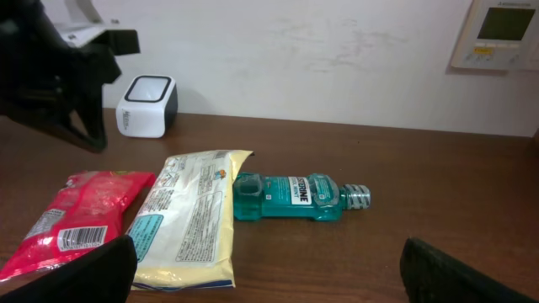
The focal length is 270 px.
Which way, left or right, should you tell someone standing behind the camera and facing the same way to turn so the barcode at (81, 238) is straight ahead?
left
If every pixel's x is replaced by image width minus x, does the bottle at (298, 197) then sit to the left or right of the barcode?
left
